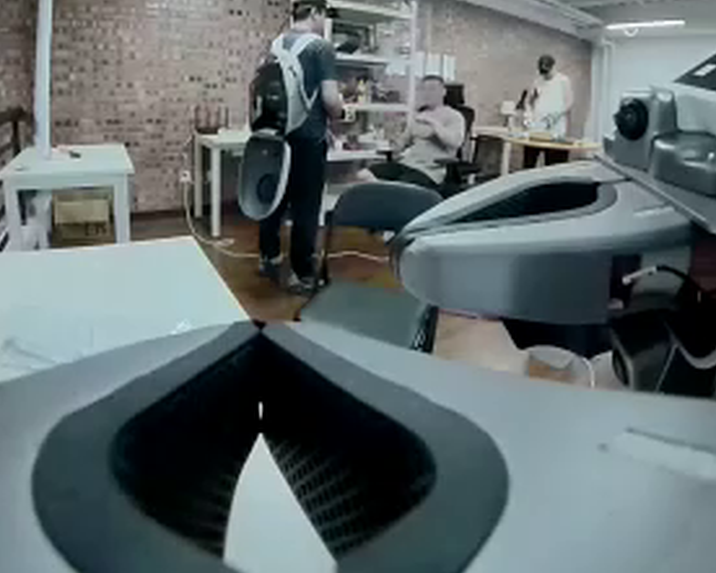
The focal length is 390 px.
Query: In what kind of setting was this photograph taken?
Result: It was taken in an indoor workspace furnished with tables, chairs and shelves.
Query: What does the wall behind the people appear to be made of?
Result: The wall appears to be made of brick.
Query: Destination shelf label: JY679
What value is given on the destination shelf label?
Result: JY679
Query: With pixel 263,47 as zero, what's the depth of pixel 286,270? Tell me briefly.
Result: Depth difference is -0.49 m.
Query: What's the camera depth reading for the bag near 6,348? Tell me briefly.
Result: I'd estimate 0.43 m.
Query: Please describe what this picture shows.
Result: The picture shows a room viewed past grey and black gripper jaws, with a person standing with a backpack, another person seated, and a third person at a table in the background.
